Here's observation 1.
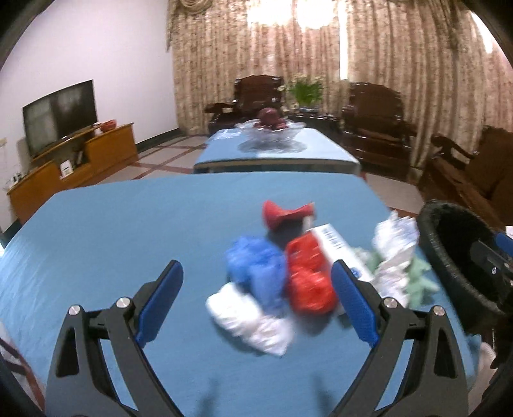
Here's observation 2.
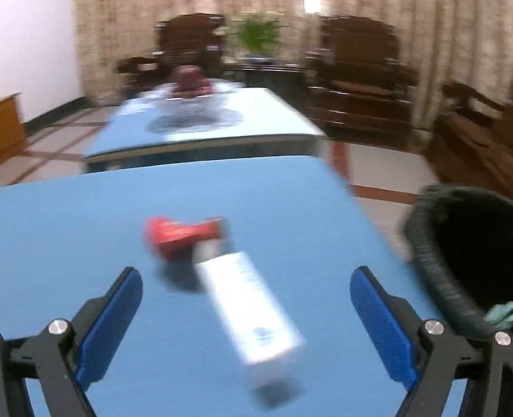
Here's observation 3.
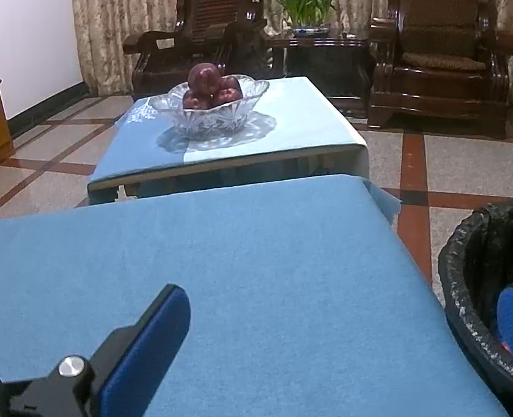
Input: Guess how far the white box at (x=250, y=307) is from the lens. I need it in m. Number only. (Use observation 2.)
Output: 0.194
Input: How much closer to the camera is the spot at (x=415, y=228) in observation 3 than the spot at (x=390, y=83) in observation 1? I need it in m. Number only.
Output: 0.497
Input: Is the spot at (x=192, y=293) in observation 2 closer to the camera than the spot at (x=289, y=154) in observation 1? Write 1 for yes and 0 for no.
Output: 1
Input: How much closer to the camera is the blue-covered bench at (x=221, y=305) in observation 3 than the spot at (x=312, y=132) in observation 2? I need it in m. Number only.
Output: 0.247
